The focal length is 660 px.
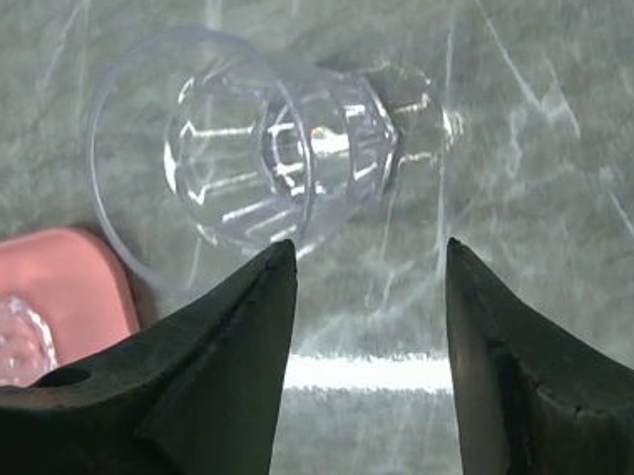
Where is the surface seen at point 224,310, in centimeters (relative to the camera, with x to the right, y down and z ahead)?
(-1.4, 1.1, 10.5)

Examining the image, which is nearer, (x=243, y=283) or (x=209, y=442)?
(x=209, y=442)

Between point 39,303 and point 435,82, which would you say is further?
point 39,303

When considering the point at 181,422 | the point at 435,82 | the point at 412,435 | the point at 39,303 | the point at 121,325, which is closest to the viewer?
the point at 181,422

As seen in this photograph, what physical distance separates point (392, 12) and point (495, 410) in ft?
0.686

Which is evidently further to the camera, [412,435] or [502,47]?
[412,435]

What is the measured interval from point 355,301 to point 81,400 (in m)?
0.225

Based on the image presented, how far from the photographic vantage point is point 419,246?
270 millimetres

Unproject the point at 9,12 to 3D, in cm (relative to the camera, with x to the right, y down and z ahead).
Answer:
(-15.8, -11.6, 34.7)

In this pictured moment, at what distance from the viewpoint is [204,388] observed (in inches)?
3.37

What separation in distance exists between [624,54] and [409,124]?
86 millimetres

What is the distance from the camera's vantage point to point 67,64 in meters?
0.336

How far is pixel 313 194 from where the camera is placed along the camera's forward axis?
0.941ft

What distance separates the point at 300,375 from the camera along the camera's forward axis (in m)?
0.311

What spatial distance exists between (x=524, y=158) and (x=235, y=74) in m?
0.132

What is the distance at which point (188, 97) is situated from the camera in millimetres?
306

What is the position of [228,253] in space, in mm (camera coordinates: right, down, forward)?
(-40, 7, 315)

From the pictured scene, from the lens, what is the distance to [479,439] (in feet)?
0.298

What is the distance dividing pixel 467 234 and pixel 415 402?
0.078 metres

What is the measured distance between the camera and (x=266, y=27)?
28.0 centimetres

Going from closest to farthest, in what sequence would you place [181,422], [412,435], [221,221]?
[181,422] → [412,435] → [221,221]

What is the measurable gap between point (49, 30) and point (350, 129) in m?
0.172

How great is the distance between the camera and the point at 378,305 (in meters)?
0.284
